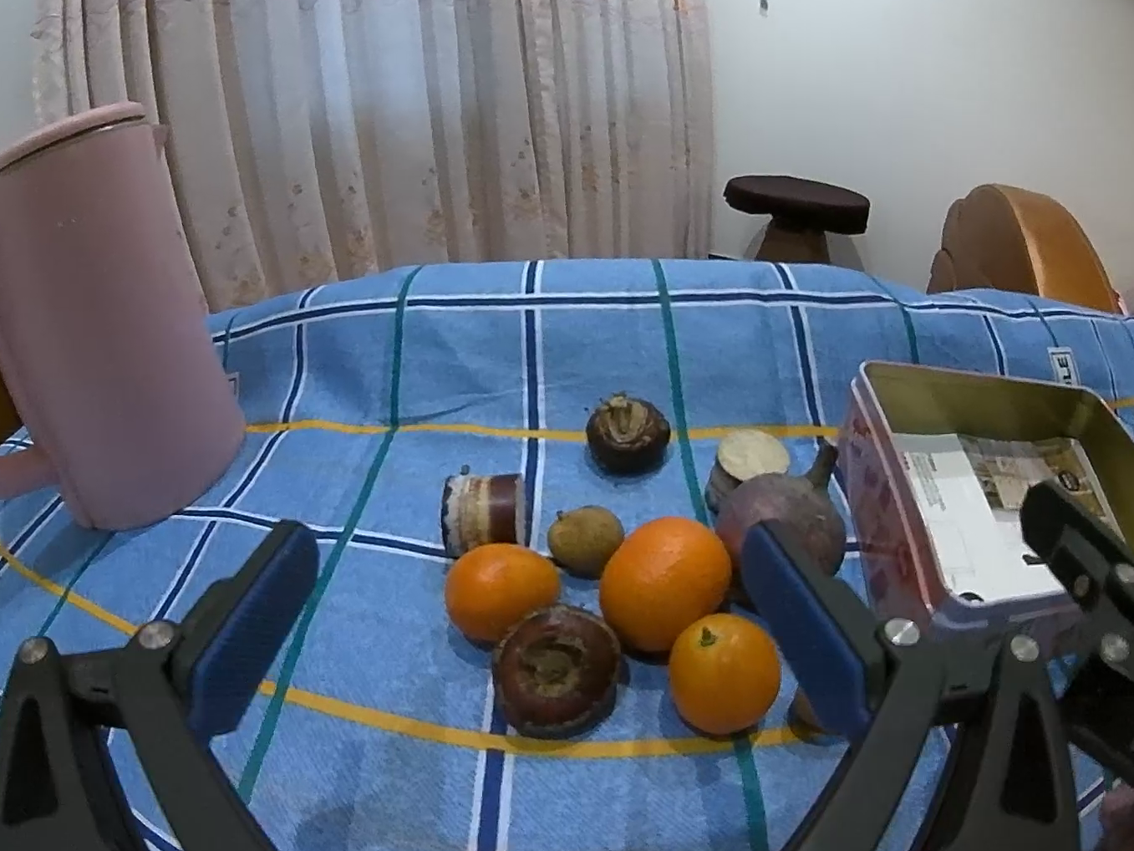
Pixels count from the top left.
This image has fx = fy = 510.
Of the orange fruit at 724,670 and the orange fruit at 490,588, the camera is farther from the orange fruit at 490,588.
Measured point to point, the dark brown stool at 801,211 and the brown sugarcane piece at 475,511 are 189 cm apart.
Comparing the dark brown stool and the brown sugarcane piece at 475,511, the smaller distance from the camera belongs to the brown sugarcane piece.
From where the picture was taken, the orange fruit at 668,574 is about 14 cm away.
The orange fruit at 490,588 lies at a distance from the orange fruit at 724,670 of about 8 cm.
